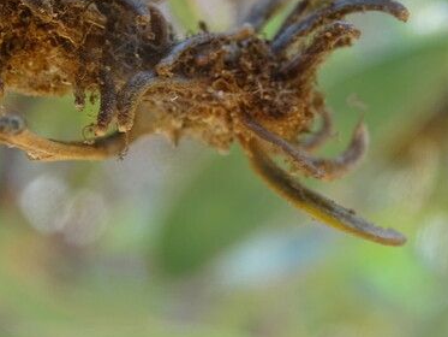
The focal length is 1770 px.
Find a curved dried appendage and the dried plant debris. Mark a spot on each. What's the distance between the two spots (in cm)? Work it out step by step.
Curved dried appendage: pixel (317, 201), depth ≈ 15.4 cm
Dried plant debris: pixel (144, 55), depth ≈ 15.5 cm
Difference in the image plane ≈ 2.0 cm
Depth difference = 15.5 − 15.4 = 0.1 cm
Total distance = √(difference in the image plane² + depth difference²) = √(2.0² + 0.1²) = 2.0 cm
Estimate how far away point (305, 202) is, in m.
0.154
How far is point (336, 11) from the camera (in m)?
0.158
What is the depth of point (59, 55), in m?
0.153
